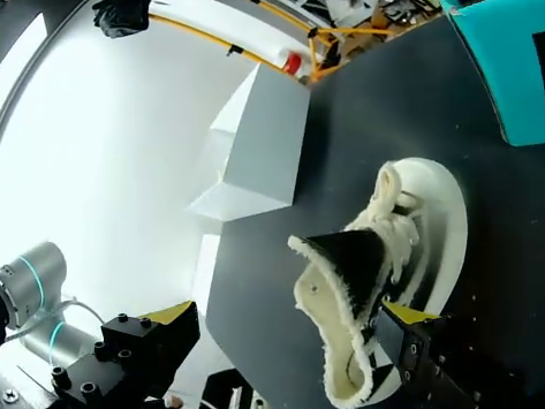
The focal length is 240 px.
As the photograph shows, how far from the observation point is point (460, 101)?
0.200 meters

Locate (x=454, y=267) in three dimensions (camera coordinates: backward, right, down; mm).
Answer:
(-159, 153, 51)

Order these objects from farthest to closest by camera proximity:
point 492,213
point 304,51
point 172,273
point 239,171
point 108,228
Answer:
point 304,51 → point 172,273 → point 108,228 → point 239,171 → point 492,213

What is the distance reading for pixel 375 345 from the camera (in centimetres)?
14.5

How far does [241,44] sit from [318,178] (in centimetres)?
212.9

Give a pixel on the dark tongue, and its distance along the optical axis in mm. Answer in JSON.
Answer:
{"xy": [352, 264], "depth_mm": 144}

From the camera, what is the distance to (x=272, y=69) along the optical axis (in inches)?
18.93

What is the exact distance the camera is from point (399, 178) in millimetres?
175

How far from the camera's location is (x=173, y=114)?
5.084ft

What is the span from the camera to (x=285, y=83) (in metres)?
0.494

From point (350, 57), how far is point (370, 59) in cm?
176.2

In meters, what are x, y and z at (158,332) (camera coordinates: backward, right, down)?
(-0.073, -0.043, 0.046)

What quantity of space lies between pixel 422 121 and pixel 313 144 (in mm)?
231

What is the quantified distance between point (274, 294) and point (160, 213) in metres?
1.303

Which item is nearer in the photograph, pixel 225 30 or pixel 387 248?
pixel 387 248

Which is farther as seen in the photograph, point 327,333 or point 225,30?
point 225,30

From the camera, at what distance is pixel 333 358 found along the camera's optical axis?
0.205m

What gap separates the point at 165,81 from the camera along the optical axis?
4.978ft
